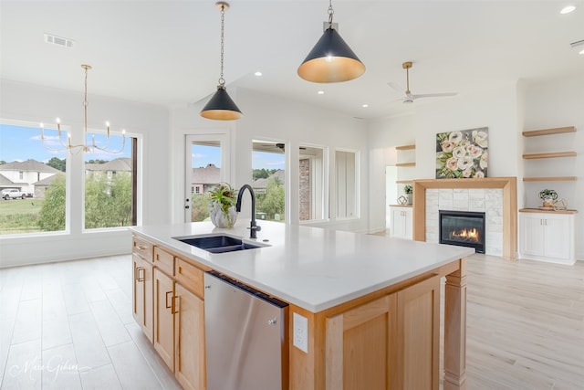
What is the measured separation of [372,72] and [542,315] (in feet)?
12.7

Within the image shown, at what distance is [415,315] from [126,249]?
5.62m

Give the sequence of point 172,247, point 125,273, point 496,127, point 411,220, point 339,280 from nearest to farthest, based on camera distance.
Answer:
point 339,280 → point 172,247 → point 125,273 → point 496,127 → point 411,220

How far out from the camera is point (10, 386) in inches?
74.7

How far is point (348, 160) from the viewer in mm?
8055

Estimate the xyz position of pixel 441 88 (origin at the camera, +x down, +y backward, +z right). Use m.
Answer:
(-1.98, -5.62, 2.76)

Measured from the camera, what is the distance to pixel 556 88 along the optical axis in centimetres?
541

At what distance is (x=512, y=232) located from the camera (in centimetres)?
533

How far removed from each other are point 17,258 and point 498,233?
8.09 meters

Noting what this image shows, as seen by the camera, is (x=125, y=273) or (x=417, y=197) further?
(x=417, y=197)

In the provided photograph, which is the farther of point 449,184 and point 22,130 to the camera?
point 449,184

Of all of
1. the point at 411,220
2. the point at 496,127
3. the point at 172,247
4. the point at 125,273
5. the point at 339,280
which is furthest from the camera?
the point at 411,220

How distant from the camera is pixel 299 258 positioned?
1.55 m

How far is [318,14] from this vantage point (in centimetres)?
280

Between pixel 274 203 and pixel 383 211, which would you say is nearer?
pixel 274 203

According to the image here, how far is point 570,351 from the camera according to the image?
2291mm

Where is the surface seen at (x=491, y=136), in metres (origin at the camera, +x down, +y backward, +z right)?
(-1.08, -5.63, 3.70)

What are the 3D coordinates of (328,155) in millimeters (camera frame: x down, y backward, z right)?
(-940, -7262, 864)

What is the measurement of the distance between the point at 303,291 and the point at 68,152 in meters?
5.67

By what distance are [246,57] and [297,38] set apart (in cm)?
75

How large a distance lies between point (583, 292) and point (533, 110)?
11.8 feet

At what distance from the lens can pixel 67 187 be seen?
5.12 meters

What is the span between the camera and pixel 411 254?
1618 mm
